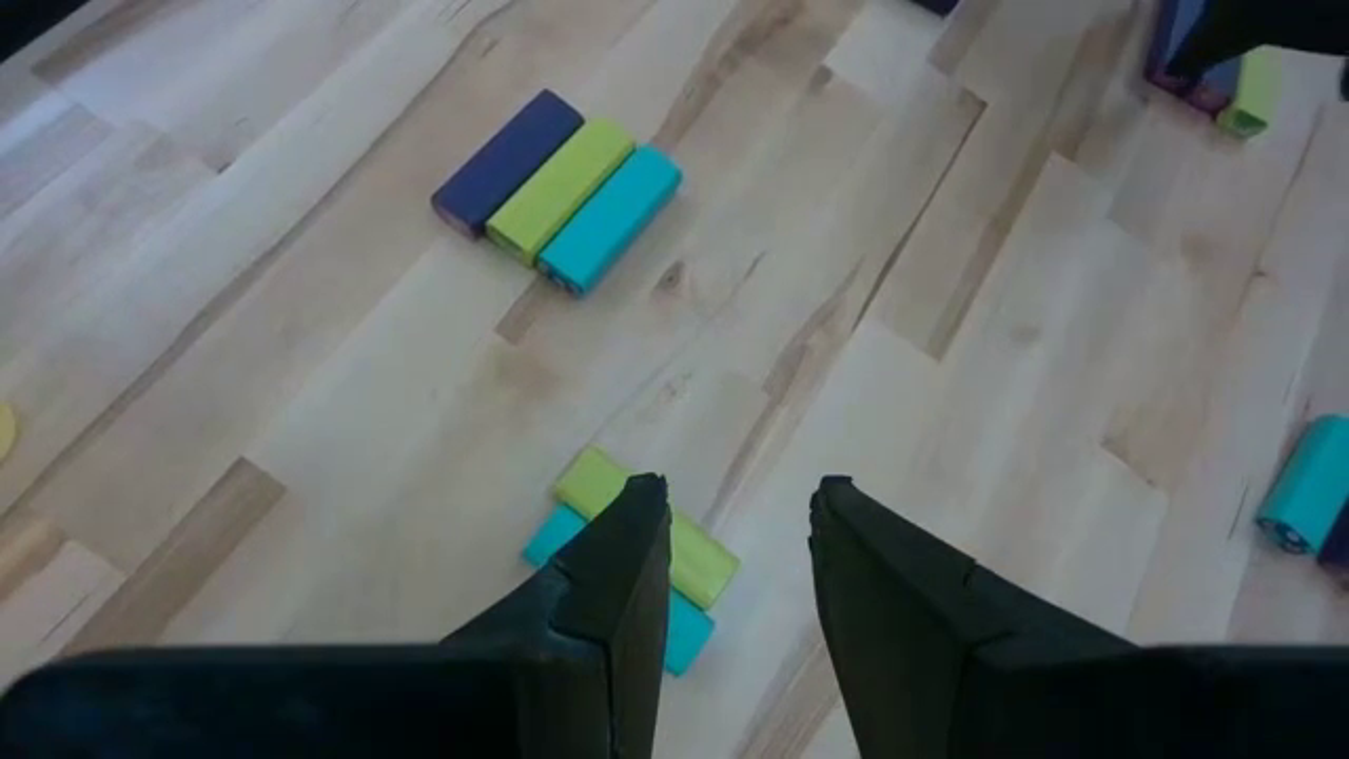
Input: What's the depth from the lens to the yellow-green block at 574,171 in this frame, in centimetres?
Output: 30.1 cm.
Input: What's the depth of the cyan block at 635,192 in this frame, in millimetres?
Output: 303 mm.
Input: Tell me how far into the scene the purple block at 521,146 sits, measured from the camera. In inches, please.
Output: 11.8 in.
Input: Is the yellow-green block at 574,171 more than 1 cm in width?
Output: Yep.
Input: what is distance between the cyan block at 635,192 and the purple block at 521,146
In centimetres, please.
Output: 5.4 cm.
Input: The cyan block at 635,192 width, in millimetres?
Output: 27 mm.
